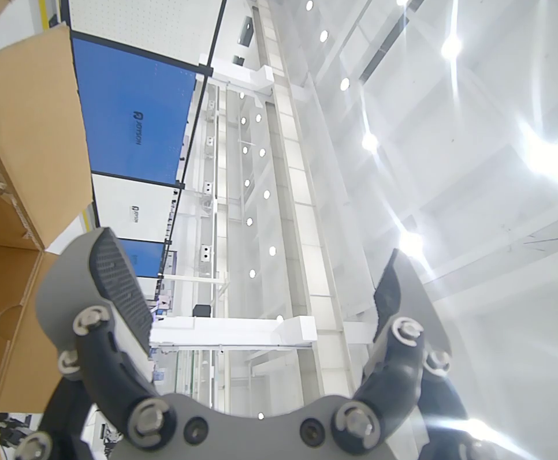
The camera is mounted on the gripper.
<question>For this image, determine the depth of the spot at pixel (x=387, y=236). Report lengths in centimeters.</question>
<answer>About 467.3 centimeters.</answer>
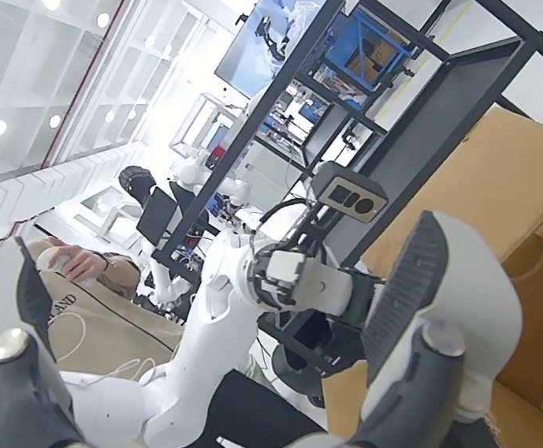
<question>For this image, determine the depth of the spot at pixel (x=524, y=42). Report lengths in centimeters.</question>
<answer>About 66.5 centimeters.</answer>
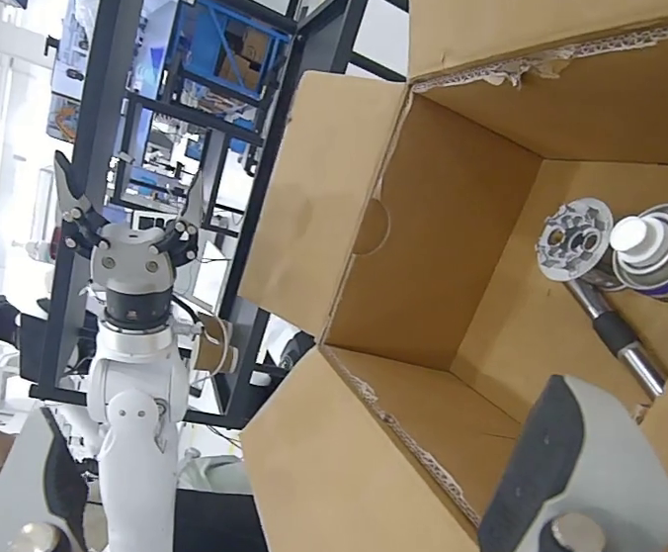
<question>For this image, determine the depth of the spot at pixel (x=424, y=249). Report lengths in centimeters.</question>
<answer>About 45.6 centimeters.</answer>
